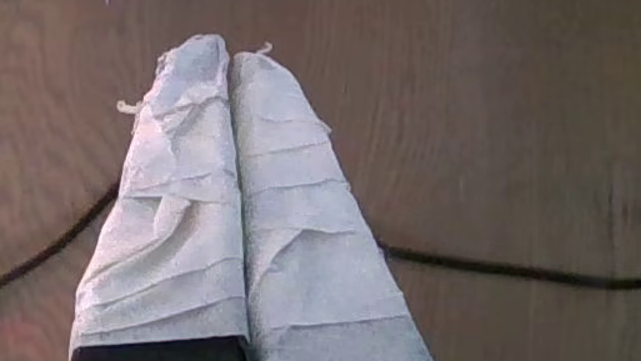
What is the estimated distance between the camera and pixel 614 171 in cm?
73.6

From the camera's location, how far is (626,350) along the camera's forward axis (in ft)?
2.306

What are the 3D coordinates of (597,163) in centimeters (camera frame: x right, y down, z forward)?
(22.3, -1.7, 73.5)

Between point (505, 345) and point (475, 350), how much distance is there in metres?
0.024

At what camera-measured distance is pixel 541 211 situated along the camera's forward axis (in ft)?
2.357

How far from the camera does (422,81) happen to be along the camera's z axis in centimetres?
73.0

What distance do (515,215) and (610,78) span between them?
0.152 meters

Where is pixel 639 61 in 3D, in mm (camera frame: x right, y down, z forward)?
(267, -105, 763)

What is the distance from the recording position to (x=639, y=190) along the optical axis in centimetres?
73.6

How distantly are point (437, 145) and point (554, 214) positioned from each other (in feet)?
0.347

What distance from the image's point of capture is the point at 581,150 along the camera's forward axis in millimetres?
736

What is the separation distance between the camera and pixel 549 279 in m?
0.707

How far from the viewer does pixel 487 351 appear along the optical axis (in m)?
0.686

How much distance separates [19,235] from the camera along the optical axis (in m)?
0.647

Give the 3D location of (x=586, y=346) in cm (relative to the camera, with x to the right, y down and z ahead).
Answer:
(19.9, 12.6, 69.9)
